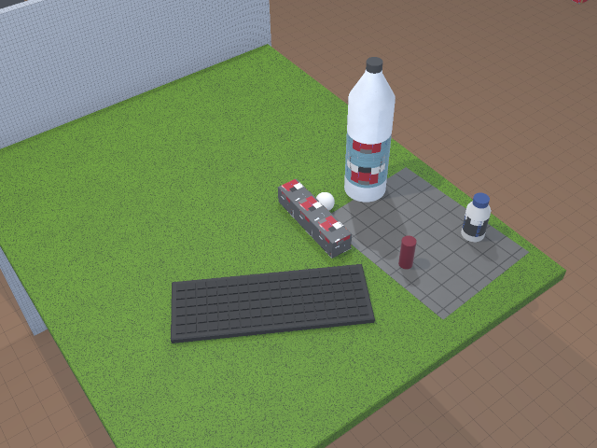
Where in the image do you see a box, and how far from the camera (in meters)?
(314, 218), 1.342 meters

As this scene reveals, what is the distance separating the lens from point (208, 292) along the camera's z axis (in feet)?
4.109

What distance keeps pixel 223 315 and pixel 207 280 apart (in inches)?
3.59

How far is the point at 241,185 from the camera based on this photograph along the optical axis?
1.477m

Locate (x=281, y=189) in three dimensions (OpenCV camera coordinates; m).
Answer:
(-0.035, -0.071, 1.403)

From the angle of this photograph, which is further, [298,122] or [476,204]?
[298,122]

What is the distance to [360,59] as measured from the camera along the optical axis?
2.972 metres

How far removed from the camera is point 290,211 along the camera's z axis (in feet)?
4.608

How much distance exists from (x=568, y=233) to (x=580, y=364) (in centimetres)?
50.4

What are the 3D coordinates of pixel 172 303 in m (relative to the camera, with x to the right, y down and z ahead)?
(-0.228, 0.144, 1.240)

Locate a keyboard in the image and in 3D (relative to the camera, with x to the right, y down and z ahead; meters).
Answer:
(270, 303), at (-0.051, 0.143, 1.233)

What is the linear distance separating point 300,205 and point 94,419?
2.896ft

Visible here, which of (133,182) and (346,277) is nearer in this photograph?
(346,277)

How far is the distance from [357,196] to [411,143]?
1.207 meters

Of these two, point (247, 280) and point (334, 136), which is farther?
point (334, 136)

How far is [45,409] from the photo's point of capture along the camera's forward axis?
182.5cm

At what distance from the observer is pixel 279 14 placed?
10.655 ft

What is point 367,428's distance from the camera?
5.817 ft

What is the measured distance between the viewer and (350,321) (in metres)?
1.209
